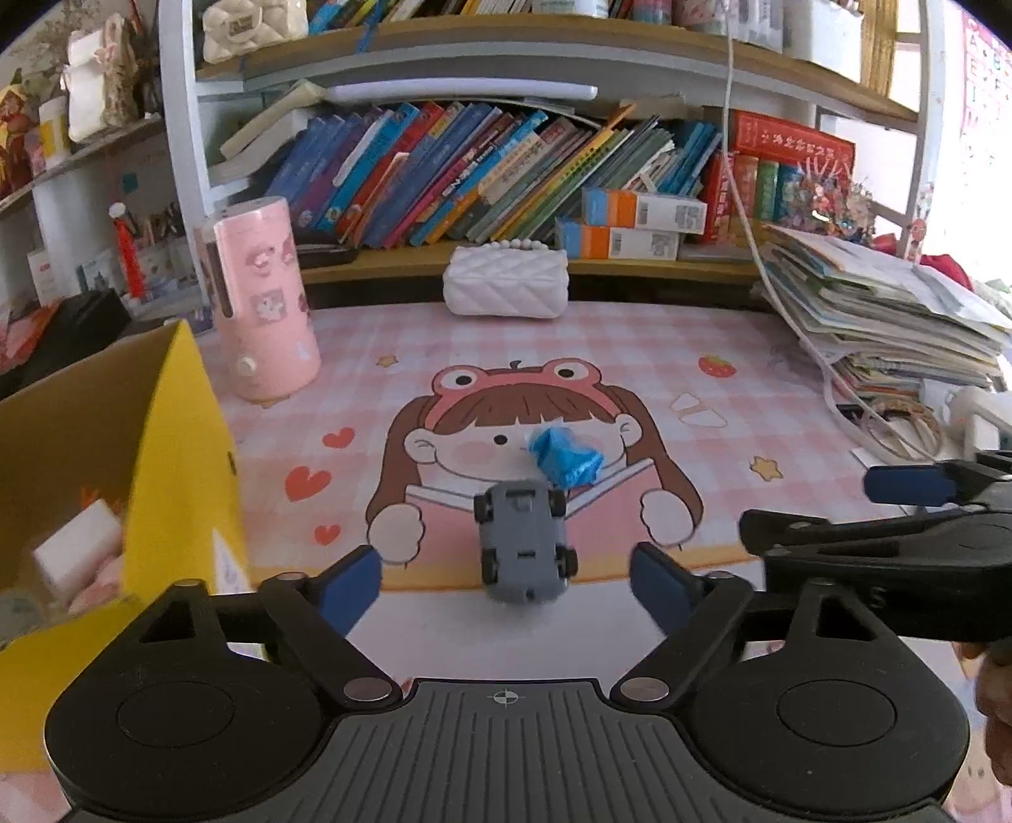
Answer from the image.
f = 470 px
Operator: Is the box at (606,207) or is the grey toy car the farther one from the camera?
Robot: the box
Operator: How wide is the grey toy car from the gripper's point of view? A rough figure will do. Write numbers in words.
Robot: four centimetres
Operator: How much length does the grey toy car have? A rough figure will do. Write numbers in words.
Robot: six centimetres
